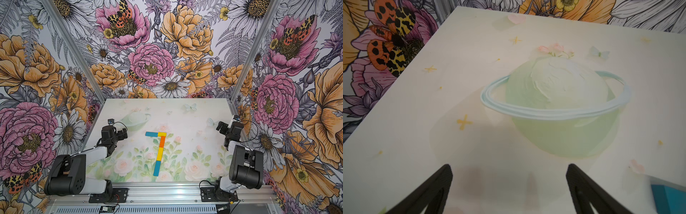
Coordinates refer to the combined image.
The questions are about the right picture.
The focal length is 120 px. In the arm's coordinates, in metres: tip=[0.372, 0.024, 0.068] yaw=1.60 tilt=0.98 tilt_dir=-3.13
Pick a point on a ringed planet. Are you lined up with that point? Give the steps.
Ringed planet: pixel (556, 104)
Where the gripper would land if it went straight down: (510, 173)
Error right in the image: about 0.080 m
Error up in the image: about 0.099 m
Image right, in the arm's axes = (cos(yaw), sin(yaw)) = (cos(1.60), sin(1.60)) = (-0.029, 1.000)
Image up, in the arm's axes = (-sin(yaw), cos(yaw)) = (-1.000, -0.029)
Move = error right * image right + error up * image up = 0.080 * (-0.029, 1.000) + 0.099 * (-1.000, -0.029) = (-0.101, 0.077) m
Target = tip + move = (0.372, 0.024) + (-0.101, 0.077) = (0.271, 0.101) m
Length of the move = sqrt((-0.101)^2 + 0.077^2) = 0.127 m
Lined up (within 0.02 m)? 0.127 >= 0.02, so no
